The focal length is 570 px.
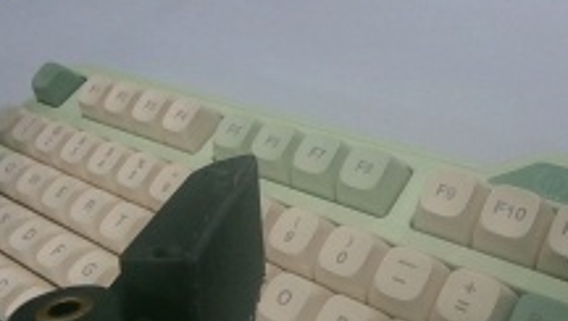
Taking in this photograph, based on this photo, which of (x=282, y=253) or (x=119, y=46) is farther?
(x=119, y=46)

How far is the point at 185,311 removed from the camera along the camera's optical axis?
0.074 metres

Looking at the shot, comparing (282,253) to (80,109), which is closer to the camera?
(282,253)

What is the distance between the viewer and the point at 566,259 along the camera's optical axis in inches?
5.12

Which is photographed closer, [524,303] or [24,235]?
[524,303]

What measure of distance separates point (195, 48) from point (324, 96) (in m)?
0.105

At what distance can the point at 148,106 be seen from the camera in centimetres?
24.0

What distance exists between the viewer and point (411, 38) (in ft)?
0.923

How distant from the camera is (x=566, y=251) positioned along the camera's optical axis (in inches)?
5.15

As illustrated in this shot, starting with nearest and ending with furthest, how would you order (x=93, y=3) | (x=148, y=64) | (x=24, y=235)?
(x=24, y=235) → (x=148, y=64) → (x=93, y=3)

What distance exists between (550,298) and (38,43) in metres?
0.384

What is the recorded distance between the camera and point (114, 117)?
0.250m

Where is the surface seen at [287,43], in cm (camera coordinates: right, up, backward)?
(0.3, 6.3, -31.6)

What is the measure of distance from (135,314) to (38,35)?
1.293 ft

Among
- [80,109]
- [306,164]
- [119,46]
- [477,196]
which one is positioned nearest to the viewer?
[477,196]

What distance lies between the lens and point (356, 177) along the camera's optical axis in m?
0.173

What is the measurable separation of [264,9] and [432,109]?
0.149 m

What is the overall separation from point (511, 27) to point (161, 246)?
23.4 cm

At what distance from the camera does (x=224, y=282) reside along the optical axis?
0.275 feet

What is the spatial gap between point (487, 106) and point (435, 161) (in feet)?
0.229

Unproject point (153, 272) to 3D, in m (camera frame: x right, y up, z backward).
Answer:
(-0.016, -0.014, -0.074)

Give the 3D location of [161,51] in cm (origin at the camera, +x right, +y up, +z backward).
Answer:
(-6.9, 6.3, -35.5)

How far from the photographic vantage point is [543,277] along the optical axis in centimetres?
13.7
